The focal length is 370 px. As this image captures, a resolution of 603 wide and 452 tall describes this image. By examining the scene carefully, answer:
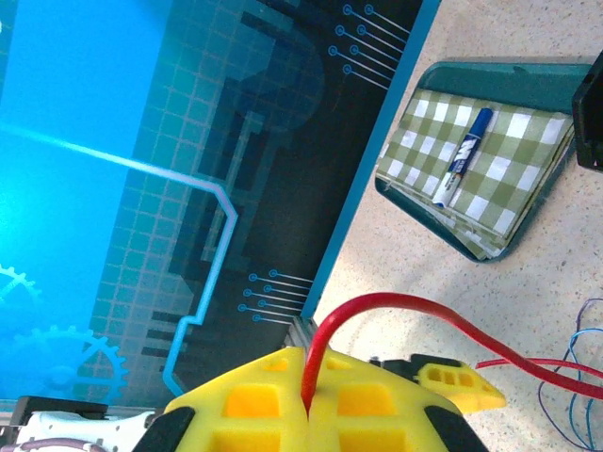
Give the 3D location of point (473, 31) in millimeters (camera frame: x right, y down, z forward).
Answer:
(247, -288, 529)

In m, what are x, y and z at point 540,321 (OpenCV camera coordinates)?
(0.222, 0.086, 0.342)

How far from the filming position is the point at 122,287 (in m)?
0.69

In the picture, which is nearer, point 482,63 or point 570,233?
point 570,233

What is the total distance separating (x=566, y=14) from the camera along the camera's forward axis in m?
0.40

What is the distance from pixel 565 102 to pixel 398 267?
0.939 ft

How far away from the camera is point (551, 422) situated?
0.31m

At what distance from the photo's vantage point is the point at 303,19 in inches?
25.18

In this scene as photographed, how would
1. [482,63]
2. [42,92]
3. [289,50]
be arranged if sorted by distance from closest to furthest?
[482,63] < [42,92] < [289,50]

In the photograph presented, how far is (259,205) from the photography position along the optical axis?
71.8 cm

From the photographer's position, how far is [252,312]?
0.79m

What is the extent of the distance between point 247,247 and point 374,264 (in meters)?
0.27

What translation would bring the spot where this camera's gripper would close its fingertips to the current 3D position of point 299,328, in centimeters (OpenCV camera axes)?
(-0.9, 17.6, 69.5)

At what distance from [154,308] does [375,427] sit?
74.0 cm

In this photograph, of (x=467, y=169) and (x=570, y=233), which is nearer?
(x=570, y=233)

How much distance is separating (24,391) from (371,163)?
80.1 cm

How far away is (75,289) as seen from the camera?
0.67m

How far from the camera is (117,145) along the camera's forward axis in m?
0.61

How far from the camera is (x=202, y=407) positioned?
0.208 feet

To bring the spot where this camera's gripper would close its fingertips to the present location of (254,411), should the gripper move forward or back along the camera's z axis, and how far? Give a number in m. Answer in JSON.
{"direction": "back", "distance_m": 0.021}

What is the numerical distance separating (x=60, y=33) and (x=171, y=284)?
1.469ft

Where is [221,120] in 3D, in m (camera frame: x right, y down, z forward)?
(-0.143, -0.194, 0.649)

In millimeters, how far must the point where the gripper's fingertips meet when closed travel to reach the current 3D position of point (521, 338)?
342

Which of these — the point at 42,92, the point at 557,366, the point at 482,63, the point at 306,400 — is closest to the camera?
the point at 306,400

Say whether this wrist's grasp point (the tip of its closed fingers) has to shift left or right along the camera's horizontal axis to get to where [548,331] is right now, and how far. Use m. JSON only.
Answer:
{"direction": "right", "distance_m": 0.223}

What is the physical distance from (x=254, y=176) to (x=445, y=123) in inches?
13.59

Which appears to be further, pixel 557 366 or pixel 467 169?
pixel 467 169
